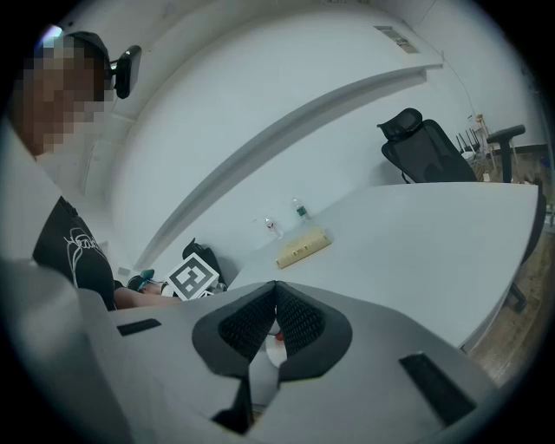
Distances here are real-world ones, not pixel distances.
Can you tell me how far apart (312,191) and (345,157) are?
0.374 meters

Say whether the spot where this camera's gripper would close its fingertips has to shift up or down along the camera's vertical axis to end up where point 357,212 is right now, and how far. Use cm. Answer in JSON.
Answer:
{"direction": "up", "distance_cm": 8.5}

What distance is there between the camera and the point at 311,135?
2.939ft

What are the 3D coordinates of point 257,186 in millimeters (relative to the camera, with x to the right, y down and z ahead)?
(-161, -267, 1027)

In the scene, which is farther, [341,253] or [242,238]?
[242,238]

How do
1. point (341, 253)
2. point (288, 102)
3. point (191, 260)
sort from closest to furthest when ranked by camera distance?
point (191, 260), point (341, 253), point (288, 102)

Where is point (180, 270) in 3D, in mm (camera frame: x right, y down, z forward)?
(-144, 76, 164)

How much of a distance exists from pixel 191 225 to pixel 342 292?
1.386 m

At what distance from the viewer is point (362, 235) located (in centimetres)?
35.4

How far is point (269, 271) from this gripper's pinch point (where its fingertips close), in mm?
465

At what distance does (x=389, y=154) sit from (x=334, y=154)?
1.323 ft

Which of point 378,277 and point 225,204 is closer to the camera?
point 378,277

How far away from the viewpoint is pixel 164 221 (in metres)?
1.073

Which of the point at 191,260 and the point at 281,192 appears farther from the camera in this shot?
the point at 281,192

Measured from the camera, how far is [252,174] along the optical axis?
101.4cm

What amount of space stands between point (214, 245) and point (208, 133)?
986 mm

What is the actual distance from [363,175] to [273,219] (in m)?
0.802

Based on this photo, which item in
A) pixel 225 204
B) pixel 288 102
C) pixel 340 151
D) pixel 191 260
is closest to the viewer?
pixel 191 260

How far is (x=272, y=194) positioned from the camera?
3.352ft

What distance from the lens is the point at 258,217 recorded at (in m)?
1.072

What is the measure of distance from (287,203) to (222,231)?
635 mm

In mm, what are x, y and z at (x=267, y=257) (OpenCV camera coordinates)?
(-58, 217, 756)

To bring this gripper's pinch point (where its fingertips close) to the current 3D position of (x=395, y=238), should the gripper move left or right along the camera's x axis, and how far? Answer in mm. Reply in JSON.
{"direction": "right", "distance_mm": 279}

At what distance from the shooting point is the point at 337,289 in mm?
238

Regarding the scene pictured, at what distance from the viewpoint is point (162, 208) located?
105.1 centimetres

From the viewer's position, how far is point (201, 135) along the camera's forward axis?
87.3 cm

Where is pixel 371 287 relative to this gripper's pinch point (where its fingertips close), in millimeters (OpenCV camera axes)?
(172, 65, 80)
